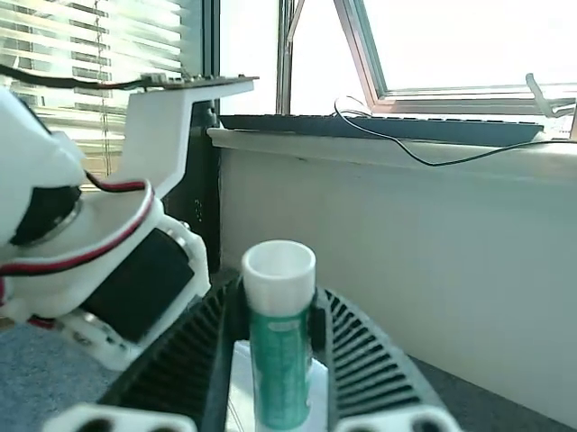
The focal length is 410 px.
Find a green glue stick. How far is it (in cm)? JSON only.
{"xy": [277, 265], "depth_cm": 11.8}
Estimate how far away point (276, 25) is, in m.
0.82
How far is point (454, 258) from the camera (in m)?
0.46
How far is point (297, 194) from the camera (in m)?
0.62
